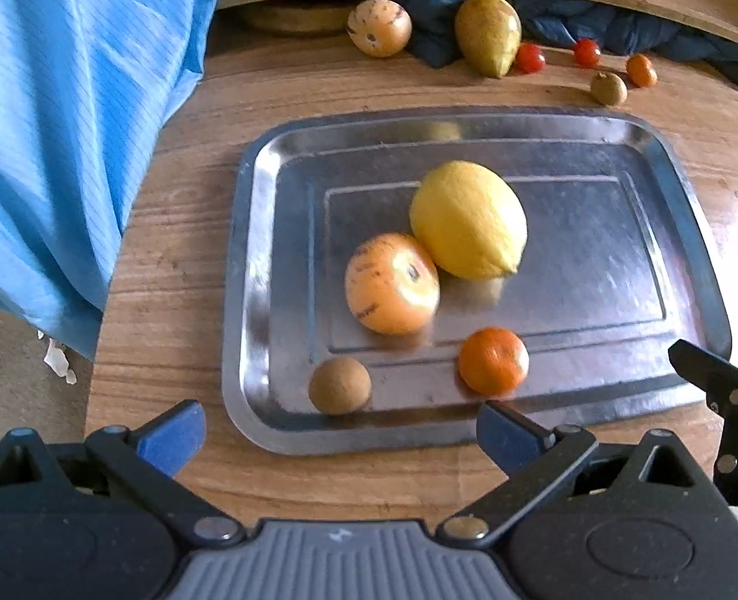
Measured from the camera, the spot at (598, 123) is 257 millimetres away.
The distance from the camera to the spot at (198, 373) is 225 millimetres.
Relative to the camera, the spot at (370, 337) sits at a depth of 226 millimetres.
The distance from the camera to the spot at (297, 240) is 251 millimetres.
